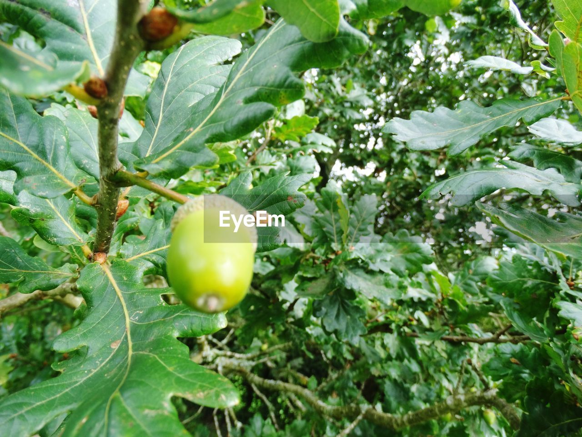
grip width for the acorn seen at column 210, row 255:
0.7 inches
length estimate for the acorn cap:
0.7 inches
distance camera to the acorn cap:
3.6 inches
